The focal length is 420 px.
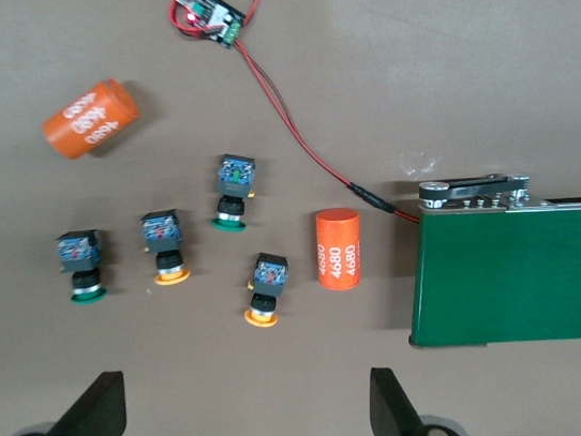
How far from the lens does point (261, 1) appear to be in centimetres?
40.3

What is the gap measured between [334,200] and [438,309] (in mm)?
160

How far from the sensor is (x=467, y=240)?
0.42 meters

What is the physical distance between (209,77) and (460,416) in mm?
543

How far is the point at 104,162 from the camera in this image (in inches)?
17.39

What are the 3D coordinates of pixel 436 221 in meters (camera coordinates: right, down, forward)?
(0.143, 0.003, 0.412)

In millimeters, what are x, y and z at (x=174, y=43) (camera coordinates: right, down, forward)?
(-116, -174, 409)

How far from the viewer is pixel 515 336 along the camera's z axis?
0.45 m

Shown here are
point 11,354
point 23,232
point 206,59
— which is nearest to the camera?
point 206,59

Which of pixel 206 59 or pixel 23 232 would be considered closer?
pixel 206 59

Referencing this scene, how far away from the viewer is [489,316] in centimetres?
44.6

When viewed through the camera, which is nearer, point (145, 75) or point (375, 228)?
point (145, 75)

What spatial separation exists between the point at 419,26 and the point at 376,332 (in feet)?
1.16

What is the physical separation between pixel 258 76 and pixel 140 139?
14.1 centimetres

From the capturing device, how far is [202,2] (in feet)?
1.29

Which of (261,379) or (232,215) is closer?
(232,215)

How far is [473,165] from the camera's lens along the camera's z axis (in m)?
0.47

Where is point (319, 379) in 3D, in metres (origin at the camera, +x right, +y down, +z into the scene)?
(0.038, 0.211, 0.541)

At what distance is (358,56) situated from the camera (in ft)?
1.39

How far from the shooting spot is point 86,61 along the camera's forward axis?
1.342ft

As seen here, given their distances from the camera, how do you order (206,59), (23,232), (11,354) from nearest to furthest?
(206,59) < (23,232) < (11,354)

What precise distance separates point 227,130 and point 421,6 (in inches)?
9.02

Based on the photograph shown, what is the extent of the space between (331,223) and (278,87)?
5.94 inches
